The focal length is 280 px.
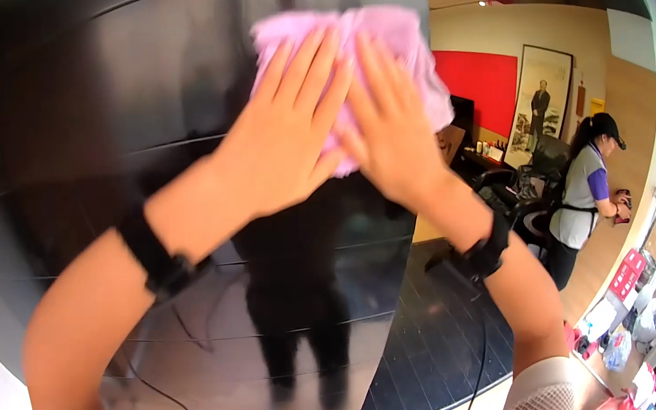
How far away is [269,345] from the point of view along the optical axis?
2.947 ft

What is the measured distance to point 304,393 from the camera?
1.06 meters

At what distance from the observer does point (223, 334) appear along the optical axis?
0.82m

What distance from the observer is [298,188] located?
0.714 ft

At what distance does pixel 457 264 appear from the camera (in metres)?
0.26

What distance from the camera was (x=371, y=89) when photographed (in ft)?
0.73

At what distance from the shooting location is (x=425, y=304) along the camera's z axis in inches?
72.21

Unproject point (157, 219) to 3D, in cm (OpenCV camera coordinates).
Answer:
(-10.1, 0.8, 14.1)

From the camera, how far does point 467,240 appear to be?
0.769 feet

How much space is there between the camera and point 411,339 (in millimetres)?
1594
